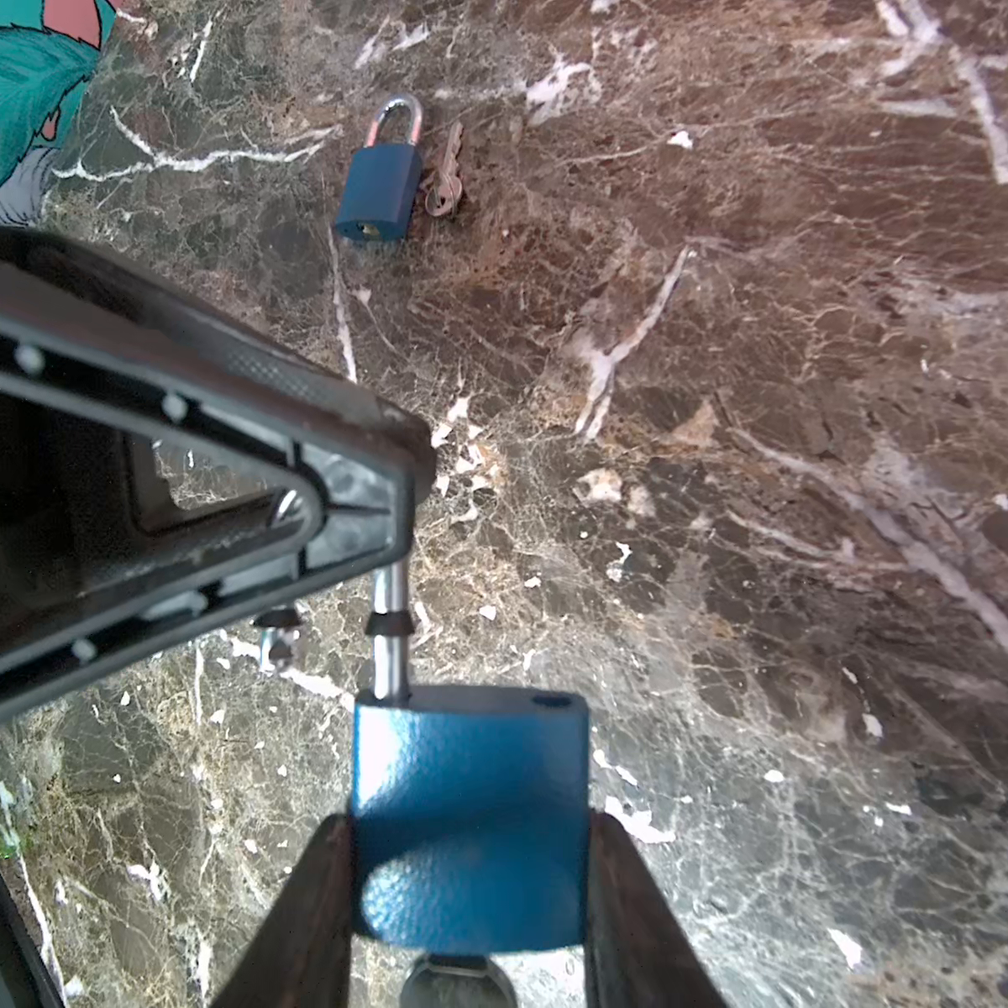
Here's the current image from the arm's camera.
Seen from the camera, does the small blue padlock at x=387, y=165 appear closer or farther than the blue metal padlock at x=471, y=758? Farther.
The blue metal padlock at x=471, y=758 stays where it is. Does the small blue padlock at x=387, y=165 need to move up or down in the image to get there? Down.
